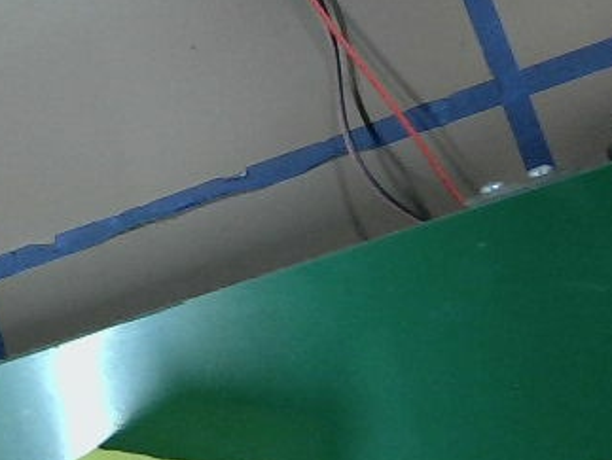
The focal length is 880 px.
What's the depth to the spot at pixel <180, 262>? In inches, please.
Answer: Approximately 13.7 in.
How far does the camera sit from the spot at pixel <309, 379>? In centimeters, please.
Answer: 26.9 cm or so.
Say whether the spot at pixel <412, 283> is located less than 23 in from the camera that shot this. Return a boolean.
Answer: True
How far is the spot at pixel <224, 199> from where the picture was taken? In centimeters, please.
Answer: Around 34.2 cm.
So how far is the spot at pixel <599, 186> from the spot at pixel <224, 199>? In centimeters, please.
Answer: That's roughly 14.7 cm.
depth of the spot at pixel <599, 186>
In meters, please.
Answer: The camera is 0.248 m from the spot at pixel <599, 186>.
